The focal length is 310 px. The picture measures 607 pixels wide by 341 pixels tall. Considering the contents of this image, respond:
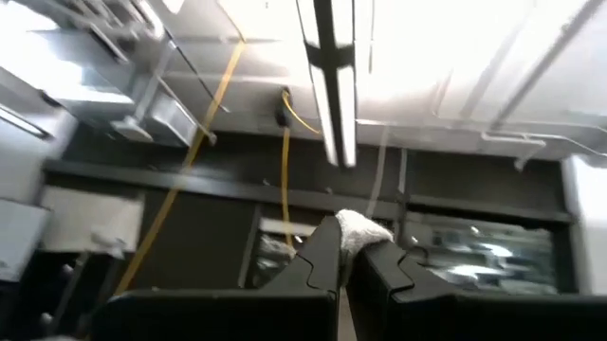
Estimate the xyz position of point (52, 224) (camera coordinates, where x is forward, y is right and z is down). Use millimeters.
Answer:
(4186, -3505, 720)

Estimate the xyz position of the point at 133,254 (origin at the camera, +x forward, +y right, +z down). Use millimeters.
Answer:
(3903, -2221, 1046)

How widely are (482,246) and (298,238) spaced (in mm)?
2083

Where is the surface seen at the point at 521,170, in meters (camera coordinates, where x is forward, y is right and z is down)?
(3.424, 2.421, -0.022)

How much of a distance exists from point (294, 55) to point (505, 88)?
5.666 feet

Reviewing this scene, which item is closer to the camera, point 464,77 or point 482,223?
point 464,77

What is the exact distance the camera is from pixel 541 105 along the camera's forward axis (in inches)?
100.43

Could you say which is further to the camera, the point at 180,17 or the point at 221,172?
the point at 221,172

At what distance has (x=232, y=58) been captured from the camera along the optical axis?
9.057ft

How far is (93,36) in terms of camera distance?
7.955 ft

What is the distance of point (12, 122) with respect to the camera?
3505 mm

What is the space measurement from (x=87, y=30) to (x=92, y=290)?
10.045 feet

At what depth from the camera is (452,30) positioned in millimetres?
2007

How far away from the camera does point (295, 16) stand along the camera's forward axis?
218.5 cm

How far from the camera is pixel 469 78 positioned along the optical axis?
2.404 m

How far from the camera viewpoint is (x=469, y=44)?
209.1cm

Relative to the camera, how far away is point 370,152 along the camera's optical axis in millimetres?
3793

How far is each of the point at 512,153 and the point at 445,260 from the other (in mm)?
1385

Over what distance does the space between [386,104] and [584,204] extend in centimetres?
217.9

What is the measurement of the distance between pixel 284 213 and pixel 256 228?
0.381 metres

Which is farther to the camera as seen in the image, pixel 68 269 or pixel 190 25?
pixel 68 269
